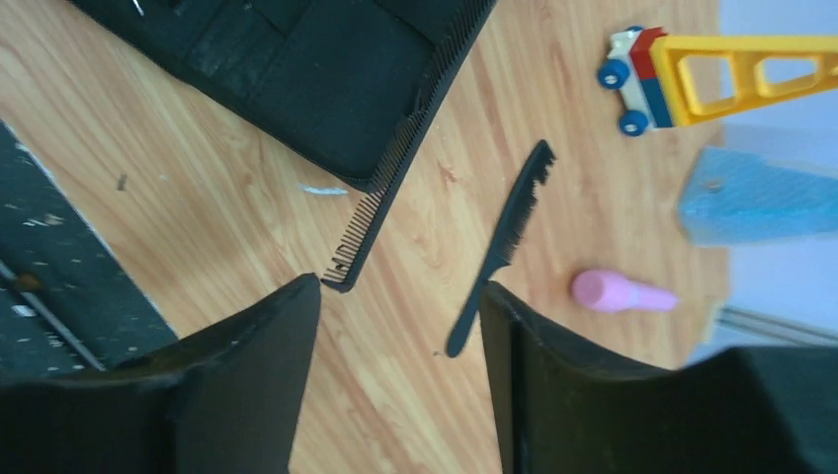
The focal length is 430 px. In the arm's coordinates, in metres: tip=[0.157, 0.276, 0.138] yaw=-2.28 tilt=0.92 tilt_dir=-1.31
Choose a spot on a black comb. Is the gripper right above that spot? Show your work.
Black comb: at (516, 212)
Where the gripper would land: (281, 238)
Offset right in the image ≈ 0.204 m
Offset up in the image ≈ 0.000 m
Image right, in the arm's axes = (cos(yaw), sin(yaw)) = (cos(-2.28), sin(-2.28)) = (-0.651, -0.759)
Image up, in the arm's axes = (-sin(yaw), cos(yaw)) = (0.759, -0.651)
Move = offset right × image right + offset up × image up = 0.204 × (-0.651, -0.759) + 0.000 × (0.759, -0.651) = (-0.133, -0.155) m
Goal = tip + move = (0.157, 0.276) + (-0.133, -0.155) = (0.024, 0.121) m
Length of the move = √((-0.133)² + (-0.155)²) = 0.204 m
Lined up (within 0.02 m)? 0.204 ≥ 0.02, so no
